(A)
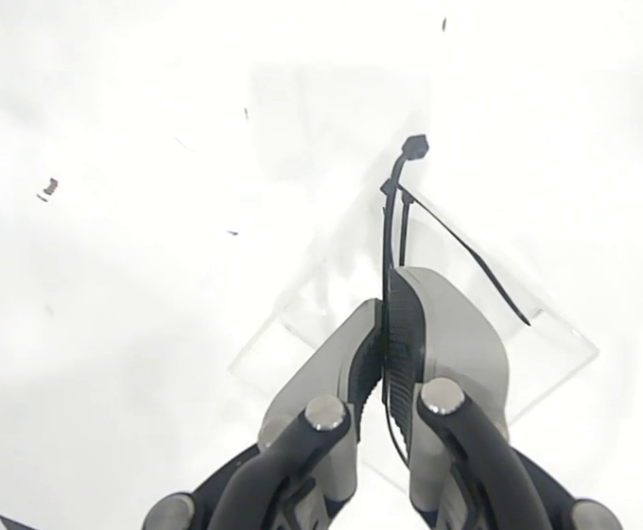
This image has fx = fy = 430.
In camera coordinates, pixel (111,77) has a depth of 17.9 centimeters.
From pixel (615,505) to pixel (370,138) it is 21.9 centimeters.
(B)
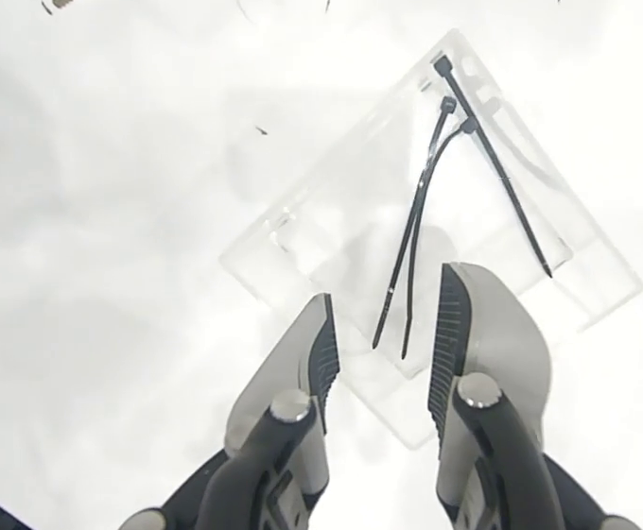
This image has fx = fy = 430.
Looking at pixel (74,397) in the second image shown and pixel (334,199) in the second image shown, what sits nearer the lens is pixel (334,199) in the second image shown.
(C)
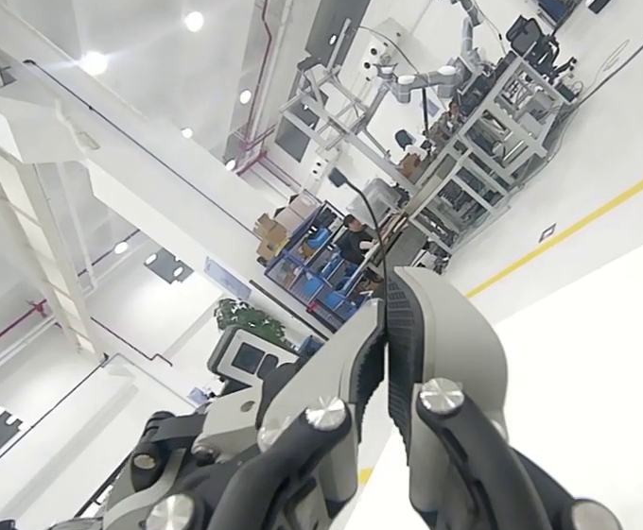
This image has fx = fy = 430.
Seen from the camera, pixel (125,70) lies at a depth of 543.9 centimeters.
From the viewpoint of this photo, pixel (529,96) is 400.6 centimeters away.
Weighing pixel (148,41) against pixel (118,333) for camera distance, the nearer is pixel (148,41).
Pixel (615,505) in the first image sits 18.9 centimeters from the camera.
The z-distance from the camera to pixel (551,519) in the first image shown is 6.4 centimeters.
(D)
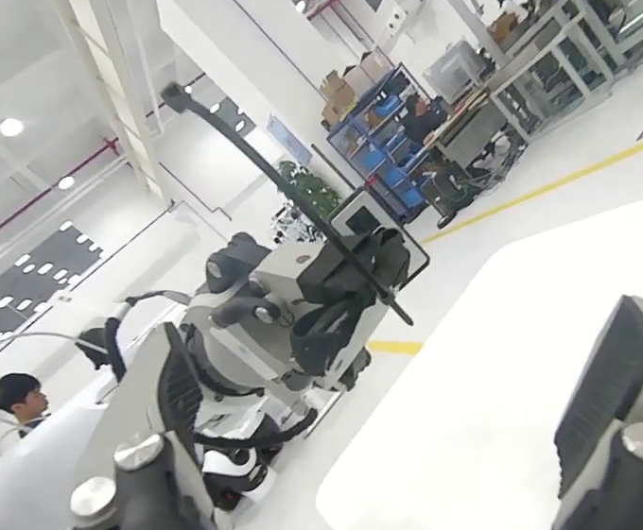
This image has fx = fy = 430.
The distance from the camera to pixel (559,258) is 59.2 centimeters.
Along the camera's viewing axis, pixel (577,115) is 332.1 centimeters out.
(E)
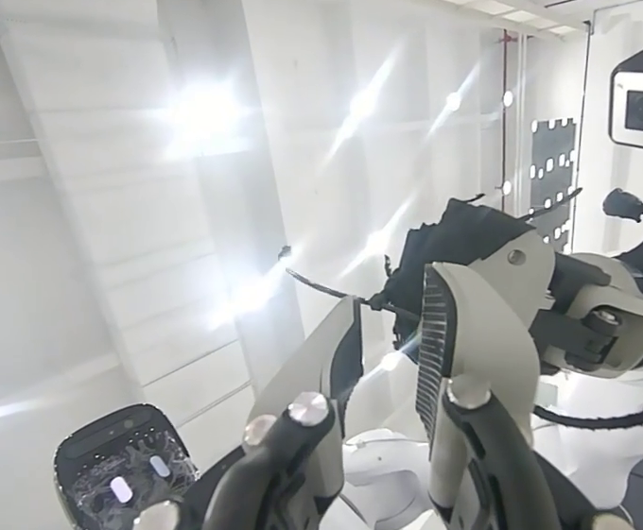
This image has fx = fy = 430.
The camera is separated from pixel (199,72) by 323.8 centimeters.
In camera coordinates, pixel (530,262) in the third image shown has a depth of 260.3 centimeters.
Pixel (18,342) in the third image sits 668.3 centimeters from the camera.
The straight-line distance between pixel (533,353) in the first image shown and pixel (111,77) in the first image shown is 20.5 centimeters.
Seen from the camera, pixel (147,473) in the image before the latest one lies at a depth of 8.0 centimeters.
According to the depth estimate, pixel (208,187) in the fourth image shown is 662.2 centimeters from the camera.
